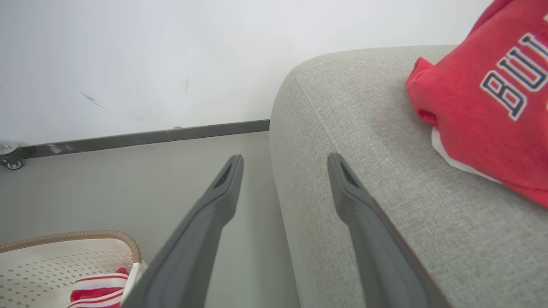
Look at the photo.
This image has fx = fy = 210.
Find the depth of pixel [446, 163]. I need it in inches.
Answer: Around 5.9in.
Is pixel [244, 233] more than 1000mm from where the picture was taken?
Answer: no
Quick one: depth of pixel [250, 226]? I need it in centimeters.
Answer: Approximately 50.2cm.
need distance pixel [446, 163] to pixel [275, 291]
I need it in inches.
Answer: Somewhere around 15.1in.
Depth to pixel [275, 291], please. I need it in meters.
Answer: 0.406m, roughly.
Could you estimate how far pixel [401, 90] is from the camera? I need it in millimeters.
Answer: Estimated at 218mm.
